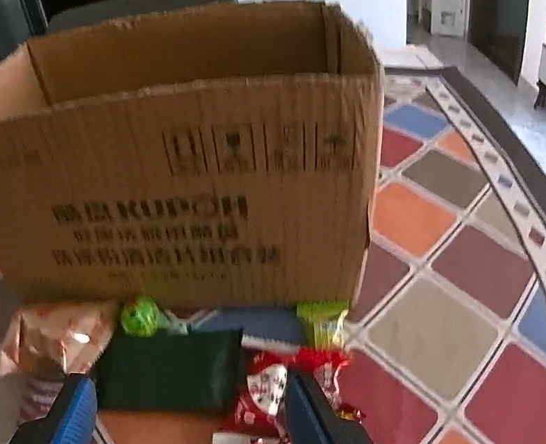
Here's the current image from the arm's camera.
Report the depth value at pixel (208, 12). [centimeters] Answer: Approx. 27.0 centimeters
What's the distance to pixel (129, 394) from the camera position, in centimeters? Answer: Approx. 20.6 centimeters
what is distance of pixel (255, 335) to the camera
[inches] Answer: Approx. 9.7 inches
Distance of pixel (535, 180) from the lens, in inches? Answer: Approx. 14.2 inches
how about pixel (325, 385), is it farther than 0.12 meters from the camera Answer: Yes
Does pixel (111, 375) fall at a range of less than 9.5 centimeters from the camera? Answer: No
